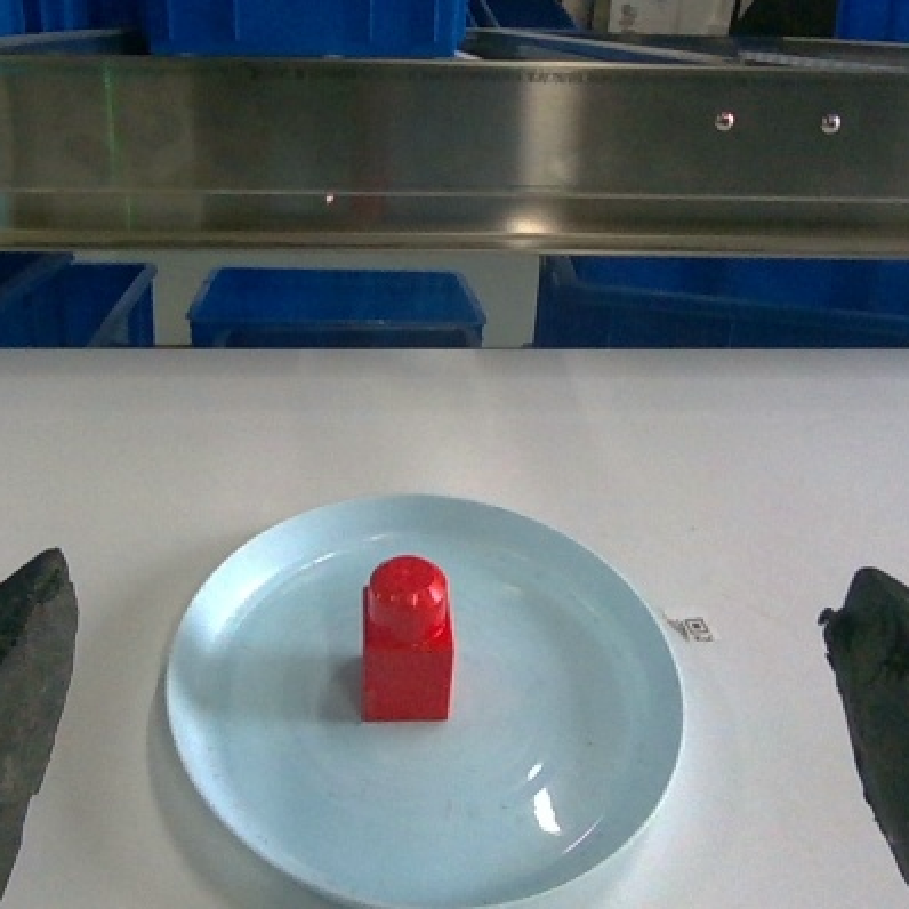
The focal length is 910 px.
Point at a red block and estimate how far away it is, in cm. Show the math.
Position in the image: (407, 642)
Edges: (364, 638), (453, 638)
Apparent size = 453 − 364 = 89 px
Physical size ≈ 3.0 cm
Distance from the camera = focal length × physical size / apparent size = 910 × 3.0 / 89 = 30.7 cm
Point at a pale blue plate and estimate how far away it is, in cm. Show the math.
Position in the image: (585, 775)
Edges: (165, 702), (684, 702)
Apparent size = 684 − 165 = 519 px
Physical size ≈ 18.0 cm
Distance from the camera = focal length × physical size / apparent size = 910 × 18.0 / 519 = 31.6 cm
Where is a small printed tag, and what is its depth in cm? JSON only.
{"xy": [693, 622], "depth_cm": 37.6}
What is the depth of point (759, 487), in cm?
45.9
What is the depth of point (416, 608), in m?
0.303
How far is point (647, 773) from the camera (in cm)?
30.1
